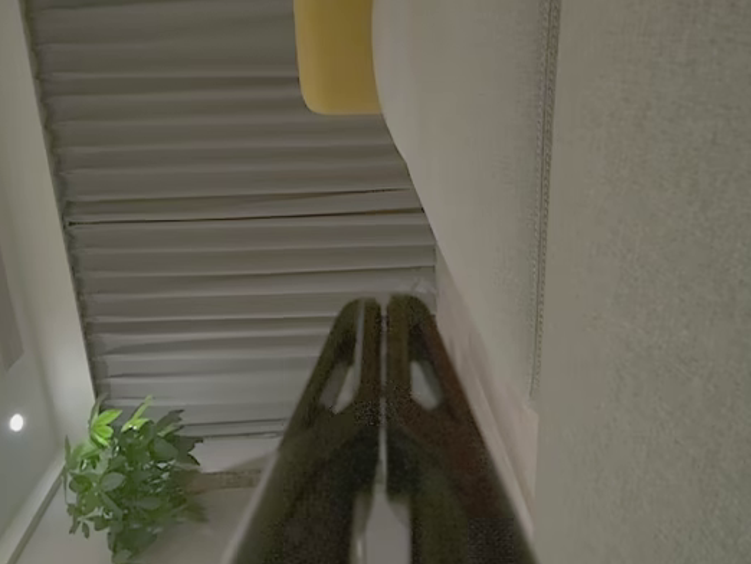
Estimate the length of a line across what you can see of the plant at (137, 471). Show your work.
Physical size ≈ 68.7 cm
Opposite edges: (73, 527), (182, 433)
Size in pixels = √((182 − 73)² + (527 − 433)²) = 144 px
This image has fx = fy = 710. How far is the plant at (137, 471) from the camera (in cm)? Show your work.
Distance = focal length × physical size / size in pixels = 710 × 68.7 / 144 = 338.7 cm
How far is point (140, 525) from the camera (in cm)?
342.3
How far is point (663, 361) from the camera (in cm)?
24.6
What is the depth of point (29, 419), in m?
4.003
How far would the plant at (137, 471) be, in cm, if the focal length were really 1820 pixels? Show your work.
Distance = focal length × physical size / size in pixels = 1820 × 68.7 / 144 = 868.3 cm
